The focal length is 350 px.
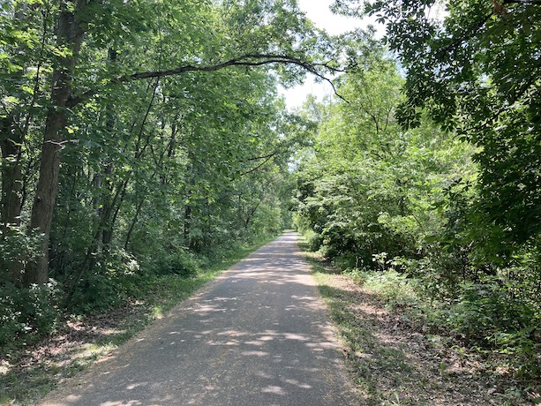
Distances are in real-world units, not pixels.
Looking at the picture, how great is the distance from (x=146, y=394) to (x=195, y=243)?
16.7 m

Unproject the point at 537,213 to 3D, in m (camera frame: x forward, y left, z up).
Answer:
(3.36, -2.60, -0.10)

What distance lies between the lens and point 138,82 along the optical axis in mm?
9281

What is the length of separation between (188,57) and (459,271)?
9.23 meters

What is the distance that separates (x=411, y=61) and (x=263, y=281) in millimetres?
9468

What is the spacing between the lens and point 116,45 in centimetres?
666

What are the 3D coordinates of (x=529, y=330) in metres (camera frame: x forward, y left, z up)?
(4.78, -3.57, -1.76)

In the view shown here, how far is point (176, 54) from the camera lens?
30.6 ft

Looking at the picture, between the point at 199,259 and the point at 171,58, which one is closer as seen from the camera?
the point at 171,58

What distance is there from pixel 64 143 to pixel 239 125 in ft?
13.8

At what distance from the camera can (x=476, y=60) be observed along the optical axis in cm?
475

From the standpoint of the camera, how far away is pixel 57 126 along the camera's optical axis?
7.28 metres

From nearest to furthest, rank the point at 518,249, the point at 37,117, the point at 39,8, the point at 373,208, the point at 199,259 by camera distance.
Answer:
1. the point at 518,249
2. the point at 39,8
3. the point at 37,117
4. the point at 373,208
5. the point at 199,259

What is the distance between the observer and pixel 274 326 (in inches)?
283

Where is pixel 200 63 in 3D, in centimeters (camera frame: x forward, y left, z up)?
(1062, 214, 429)

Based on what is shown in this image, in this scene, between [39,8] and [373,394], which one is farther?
[39,8]

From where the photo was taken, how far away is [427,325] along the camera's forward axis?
6.91m

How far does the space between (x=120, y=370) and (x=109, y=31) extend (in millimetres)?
5994

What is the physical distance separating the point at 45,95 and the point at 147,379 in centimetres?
586

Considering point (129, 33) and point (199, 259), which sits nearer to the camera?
point (129, 33)

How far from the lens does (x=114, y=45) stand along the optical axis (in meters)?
6.71

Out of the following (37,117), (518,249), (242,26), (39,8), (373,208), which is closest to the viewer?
(518,249)

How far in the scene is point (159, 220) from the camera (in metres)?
9.50
